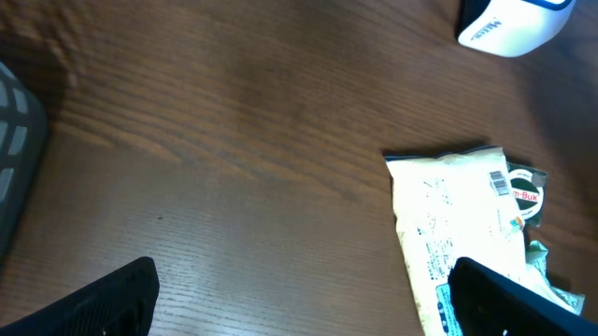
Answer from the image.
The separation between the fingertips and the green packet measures 0.347 m.
